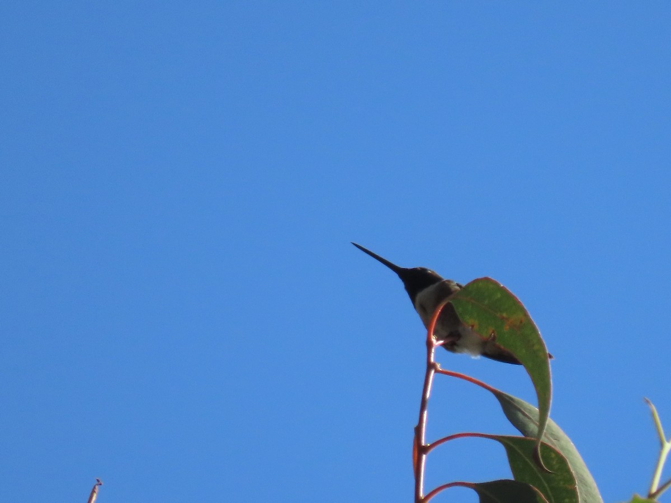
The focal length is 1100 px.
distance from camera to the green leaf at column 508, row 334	382 millimetres
